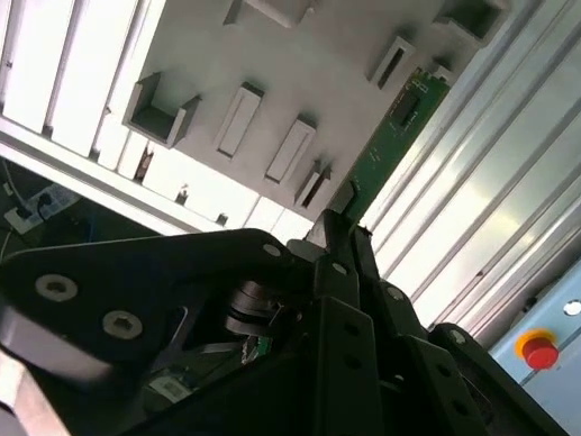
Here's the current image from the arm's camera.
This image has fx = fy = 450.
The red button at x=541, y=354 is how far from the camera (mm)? 399
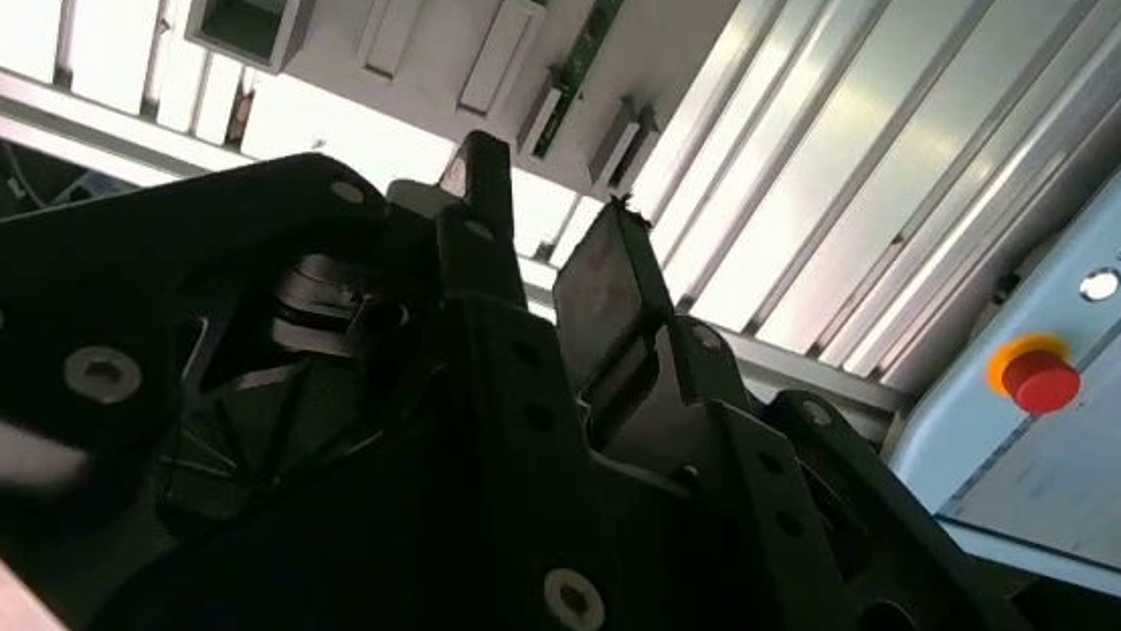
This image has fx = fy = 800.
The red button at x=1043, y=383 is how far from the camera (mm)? 362
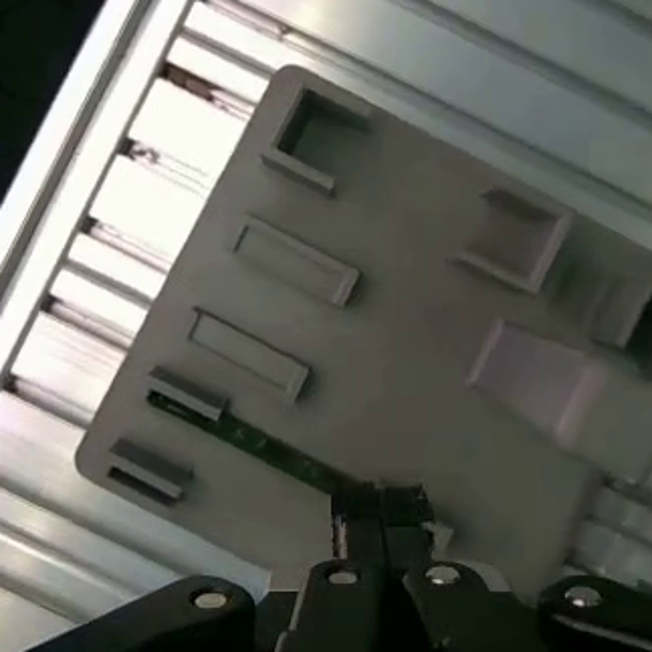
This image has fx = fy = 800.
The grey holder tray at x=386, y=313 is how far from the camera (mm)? 359
